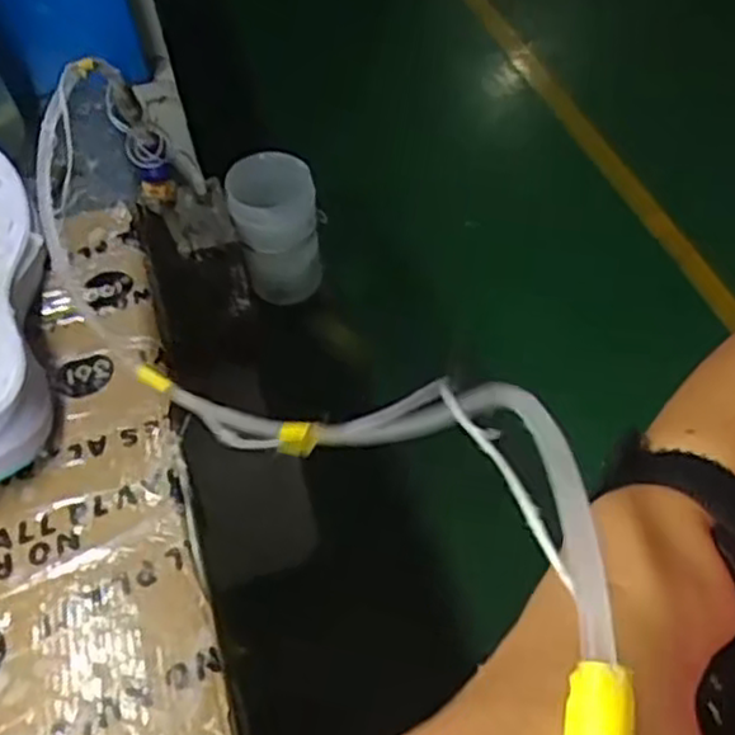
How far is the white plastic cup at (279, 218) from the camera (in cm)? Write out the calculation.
Opposite edges: (257, 152), (304, 302)
Real span ≈ 14.1 cm
Span in pixels = √((304 − 257)² + (302 − 152)²) = 157 px
Focal length ≈ 850 px
Distance from the camera = focal length × real span / span in pixels = 850 × 14.1 / 157 = 76.3 cm
